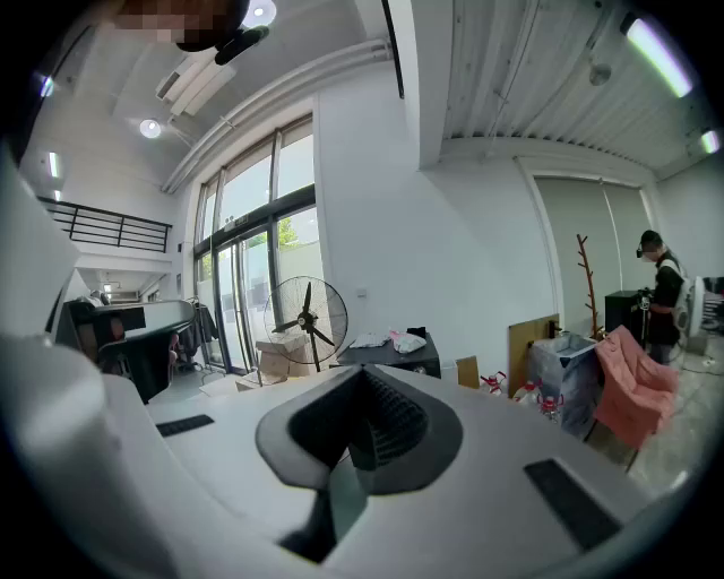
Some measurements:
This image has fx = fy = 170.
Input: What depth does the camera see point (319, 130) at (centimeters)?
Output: 203.3 cm.
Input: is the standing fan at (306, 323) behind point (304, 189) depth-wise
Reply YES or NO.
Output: NO.
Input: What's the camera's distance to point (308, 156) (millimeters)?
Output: 2494 mm.
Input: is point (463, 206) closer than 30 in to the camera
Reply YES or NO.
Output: NO.
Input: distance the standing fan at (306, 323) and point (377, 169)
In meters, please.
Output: 1.939 m.
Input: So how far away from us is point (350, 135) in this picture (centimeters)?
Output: 189.1 cm.
